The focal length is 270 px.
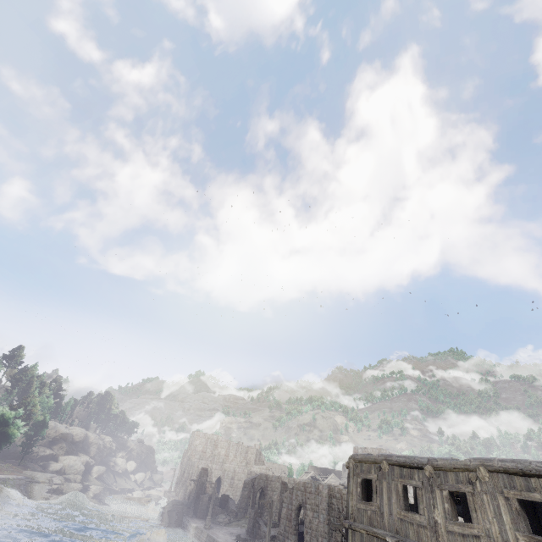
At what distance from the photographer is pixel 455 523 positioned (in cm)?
1028

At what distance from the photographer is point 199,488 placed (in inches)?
1919

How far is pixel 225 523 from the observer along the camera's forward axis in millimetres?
41844

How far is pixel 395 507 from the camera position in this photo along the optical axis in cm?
1224

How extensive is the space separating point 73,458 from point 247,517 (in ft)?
217

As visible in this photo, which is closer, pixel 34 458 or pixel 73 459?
pixel 34 458

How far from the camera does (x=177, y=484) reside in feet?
217

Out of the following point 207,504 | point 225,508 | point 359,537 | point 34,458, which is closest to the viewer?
point 359,537

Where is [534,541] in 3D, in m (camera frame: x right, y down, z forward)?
(8.30, 8.52, 8.53)

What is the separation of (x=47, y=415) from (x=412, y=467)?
278 ft

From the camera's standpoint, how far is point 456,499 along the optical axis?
17.8 m

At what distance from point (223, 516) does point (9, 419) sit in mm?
41196

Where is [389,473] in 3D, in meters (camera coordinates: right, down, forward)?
(5.76, 9.82, 13.12)

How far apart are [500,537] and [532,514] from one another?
222 cm

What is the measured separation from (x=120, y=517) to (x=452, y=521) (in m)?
56.2

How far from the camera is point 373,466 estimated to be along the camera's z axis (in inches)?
549

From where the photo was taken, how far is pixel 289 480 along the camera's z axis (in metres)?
51.1

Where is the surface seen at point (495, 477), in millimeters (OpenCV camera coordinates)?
(8271, 7586, 9969)

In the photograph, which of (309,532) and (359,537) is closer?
(359,537)

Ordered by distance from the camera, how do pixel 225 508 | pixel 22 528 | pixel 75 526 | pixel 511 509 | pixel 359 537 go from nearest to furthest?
pixel 511 509 < pixel 359 537 < pixel 22 528 < pixel 75 526 < pixel 225 508

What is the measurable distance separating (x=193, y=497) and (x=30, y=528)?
24.6 meters

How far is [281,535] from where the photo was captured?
3058cm

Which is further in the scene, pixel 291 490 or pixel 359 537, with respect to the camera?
pixel 291 490
